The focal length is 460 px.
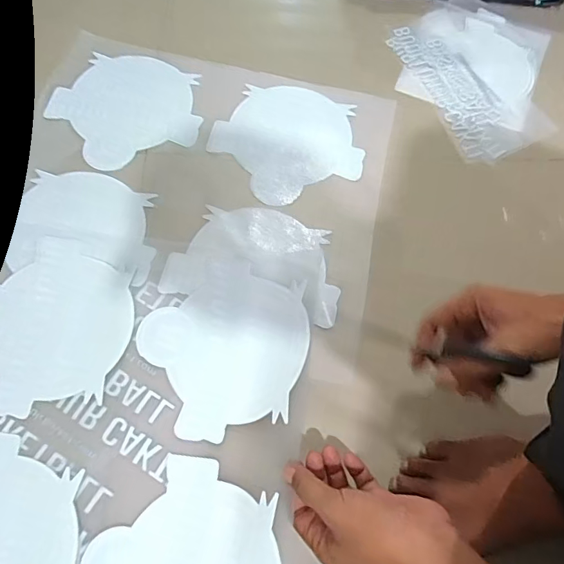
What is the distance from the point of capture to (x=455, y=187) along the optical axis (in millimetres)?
622

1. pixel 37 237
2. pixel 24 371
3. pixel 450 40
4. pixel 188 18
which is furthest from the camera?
pixel 188 18

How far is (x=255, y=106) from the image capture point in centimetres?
63.4

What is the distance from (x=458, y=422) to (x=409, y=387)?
0.192ft

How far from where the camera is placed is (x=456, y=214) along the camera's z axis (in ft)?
2.020

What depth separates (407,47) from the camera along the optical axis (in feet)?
2.264

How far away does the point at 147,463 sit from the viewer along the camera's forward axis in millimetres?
464

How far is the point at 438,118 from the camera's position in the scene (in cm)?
64.7

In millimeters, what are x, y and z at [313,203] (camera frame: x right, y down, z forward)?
(41, -101, 589)

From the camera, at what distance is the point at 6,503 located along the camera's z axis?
1.454 feet

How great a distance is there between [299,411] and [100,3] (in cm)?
113.2

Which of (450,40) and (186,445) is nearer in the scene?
(186,445)

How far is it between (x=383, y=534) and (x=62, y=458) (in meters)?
0.318

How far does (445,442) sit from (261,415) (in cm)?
18.9

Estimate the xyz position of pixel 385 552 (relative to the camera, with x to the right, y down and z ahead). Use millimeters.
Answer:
(74, 193, 330)

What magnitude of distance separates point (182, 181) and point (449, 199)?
0.353 metres

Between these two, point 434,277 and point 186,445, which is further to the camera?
point 434,277

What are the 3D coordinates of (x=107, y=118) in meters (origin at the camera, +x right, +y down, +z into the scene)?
(-0.235, -0.219, 0.621)

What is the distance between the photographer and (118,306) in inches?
20.60

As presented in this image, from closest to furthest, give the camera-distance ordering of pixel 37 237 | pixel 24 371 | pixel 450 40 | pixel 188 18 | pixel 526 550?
1. pixel 526 550
2. pixel 24 371
3. pixel 37 237
4. pixel 450 40
5. pixel 188 18

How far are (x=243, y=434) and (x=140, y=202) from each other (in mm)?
305

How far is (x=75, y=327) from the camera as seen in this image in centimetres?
51.3
